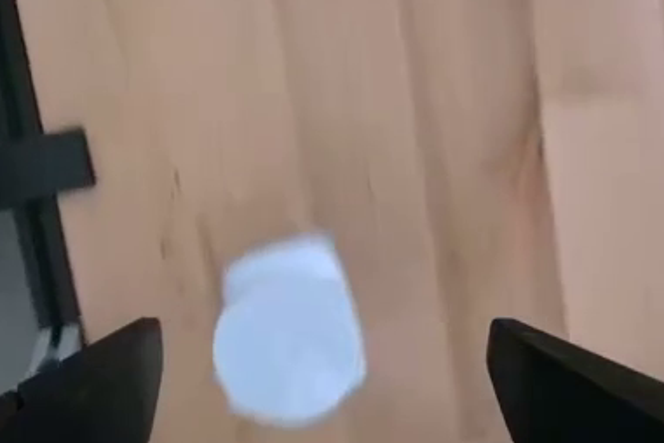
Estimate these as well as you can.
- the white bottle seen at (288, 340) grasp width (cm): 3.9
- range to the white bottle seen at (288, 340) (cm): 14.5
